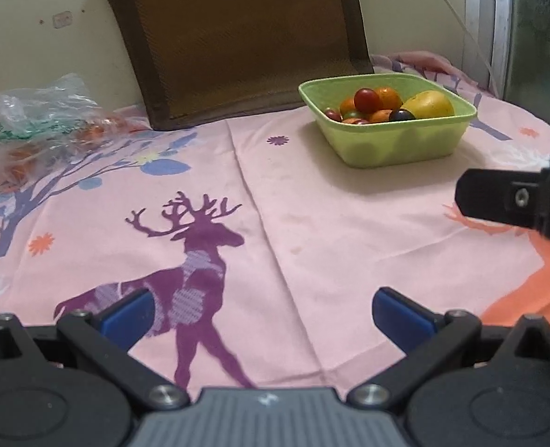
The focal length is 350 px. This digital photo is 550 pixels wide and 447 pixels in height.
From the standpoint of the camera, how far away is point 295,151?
14.93 inches

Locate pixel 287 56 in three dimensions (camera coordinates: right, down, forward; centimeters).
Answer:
(2.1, -27.3, 52.2)

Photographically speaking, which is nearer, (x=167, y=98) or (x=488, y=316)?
(x=488, y=316)

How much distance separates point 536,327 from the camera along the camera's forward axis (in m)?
0.07

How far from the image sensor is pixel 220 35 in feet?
1.59

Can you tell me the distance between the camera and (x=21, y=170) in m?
0.40

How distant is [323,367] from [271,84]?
18.38 inches

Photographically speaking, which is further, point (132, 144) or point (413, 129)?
point (132, 144)

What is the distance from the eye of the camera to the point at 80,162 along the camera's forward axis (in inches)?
17.20

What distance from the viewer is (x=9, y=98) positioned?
36.1 centimetres

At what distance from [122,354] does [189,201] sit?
26.0 cm

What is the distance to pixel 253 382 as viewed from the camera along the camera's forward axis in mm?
183

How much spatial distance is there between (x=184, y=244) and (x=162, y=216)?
5.0 cm

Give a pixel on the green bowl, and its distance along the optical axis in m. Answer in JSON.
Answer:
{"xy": [394, 146], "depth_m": 0.314}

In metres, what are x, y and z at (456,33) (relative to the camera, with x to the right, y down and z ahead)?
(0.376, -0.385, 0.567)

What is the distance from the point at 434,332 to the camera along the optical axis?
93 millimetres

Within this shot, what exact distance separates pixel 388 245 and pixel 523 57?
1.907ft

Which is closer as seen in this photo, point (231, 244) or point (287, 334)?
point (287, 334)
